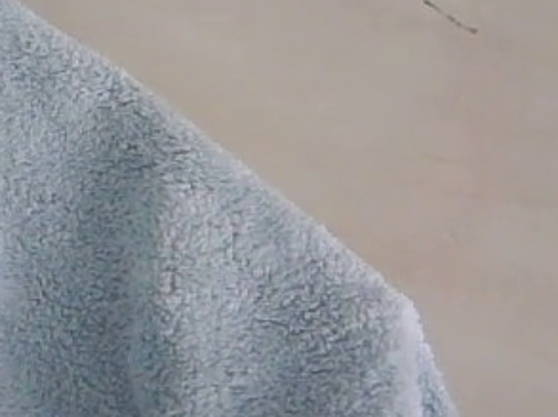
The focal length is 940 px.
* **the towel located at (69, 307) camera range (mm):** 288
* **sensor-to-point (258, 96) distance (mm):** 337
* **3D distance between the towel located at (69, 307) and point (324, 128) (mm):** 109
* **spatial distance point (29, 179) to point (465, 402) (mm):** 155
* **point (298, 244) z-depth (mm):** 271
